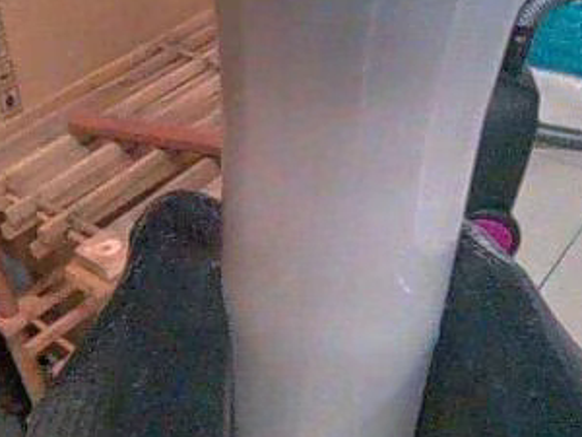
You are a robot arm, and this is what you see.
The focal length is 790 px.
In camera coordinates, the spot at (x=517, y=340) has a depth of 6.4 cm.
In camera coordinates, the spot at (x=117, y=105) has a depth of 74.1 cm.
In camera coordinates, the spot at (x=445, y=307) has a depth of 7.1 cm.
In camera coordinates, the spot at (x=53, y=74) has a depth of 78.4 cm.
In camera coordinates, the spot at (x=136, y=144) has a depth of 69.0 cm.
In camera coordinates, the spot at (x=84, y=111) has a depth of 74.9 cm.
